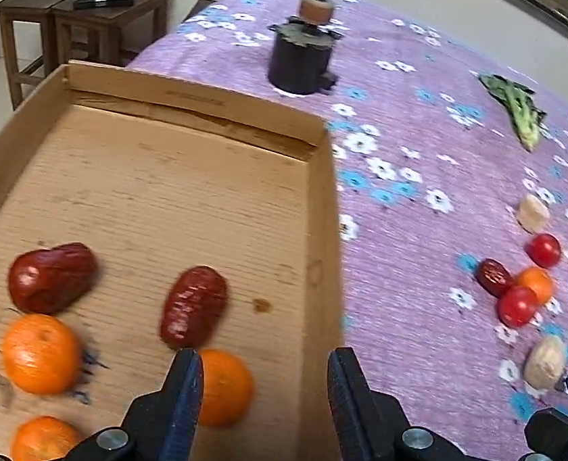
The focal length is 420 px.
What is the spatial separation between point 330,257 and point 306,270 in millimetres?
26

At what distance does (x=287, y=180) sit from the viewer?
29.7 centimetres

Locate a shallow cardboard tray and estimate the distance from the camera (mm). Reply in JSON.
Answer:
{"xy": [326, 242], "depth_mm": 241}

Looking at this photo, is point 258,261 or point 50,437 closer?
point 50,437

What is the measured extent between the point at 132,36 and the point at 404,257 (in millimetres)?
1497

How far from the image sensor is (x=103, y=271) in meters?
0.206

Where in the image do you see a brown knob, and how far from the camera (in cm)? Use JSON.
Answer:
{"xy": [316, 11], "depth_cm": 34.5}

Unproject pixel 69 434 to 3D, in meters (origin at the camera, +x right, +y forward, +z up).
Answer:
(-0.084, 0.134, -0.079)

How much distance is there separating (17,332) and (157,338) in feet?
0.232

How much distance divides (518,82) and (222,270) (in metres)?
0.658

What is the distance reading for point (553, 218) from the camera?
369 mm

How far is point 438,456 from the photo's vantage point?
6.9 cm

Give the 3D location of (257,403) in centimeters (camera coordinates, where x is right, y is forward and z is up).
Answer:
(-1.2, 19.0, -8.3)

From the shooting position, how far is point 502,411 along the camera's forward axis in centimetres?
21.9

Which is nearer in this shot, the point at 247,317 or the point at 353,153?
the point at 247,317

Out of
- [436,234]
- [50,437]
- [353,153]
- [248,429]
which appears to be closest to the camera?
[50,437]

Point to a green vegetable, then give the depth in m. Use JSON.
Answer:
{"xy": [515, 110], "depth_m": 0.486}

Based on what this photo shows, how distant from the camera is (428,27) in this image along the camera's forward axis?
651mm

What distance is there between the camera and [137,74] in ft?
0.882

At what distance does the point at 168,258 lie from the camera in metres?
0.225
